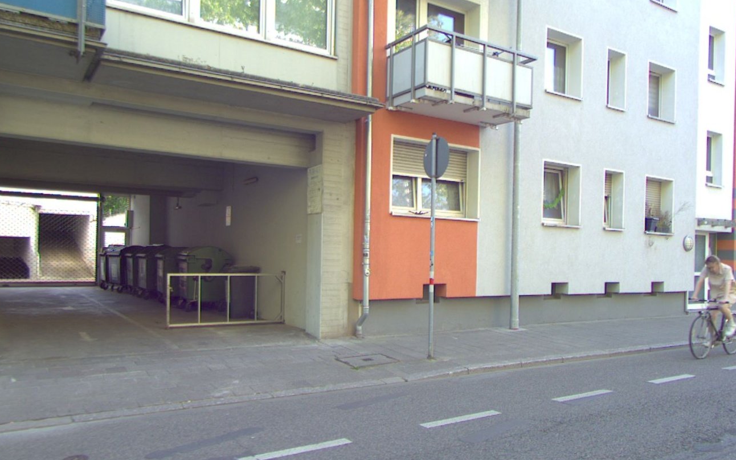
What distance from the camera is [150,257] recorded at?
1493 cm

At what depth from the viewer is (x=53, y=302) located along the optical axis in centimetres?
1255

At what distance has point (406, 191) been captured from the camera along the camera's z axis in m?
10.8

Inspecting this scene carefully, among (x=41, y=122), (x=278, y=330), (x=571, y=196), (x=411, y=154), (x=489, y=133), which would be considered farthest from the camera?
(x=571, y=196)

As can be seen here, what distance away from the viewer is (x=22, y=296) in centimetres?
1382

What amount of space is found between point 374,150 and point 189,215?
26.0 feet

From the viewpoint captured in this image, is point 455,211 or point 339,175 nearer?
point 339,175

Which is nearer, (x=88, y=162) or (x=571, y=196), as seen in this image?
(x=88, y=162)

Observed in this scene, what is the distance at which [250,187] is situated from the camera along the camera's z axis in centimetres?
1216

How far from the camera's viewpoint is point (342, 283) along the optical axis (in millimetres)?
9594

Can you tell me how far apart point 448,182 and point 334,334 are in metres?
4.14

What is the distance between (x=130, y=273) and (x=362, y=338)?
31.5 feet

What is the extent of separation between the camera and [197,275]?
40.2 ft

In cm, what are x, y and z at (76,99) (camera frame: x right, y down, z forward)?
(-412, -177, 767)

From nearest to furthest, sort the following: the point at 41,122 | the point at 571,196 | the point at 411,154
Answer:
the point at 41,122
the point at 411,154
the point at 571,196

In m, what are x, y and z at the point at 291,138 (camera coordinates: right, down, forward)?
(-1.34, -1.53, 9.70)

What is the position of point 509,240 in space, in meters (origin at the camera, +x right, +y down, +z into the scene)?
(2.80, 0.22, 11.49)

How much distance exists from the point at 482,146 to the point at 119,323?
757 cm

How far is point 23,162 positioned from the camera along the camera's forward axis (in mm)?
11224

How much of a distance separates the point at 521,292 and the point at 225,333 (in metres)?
6.48

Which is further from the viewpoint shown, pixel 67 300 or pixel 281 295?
pixel 67 300

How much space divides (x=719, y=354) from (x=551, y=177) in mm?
5227

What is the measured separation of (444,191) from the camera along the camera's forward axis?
38.1 ft
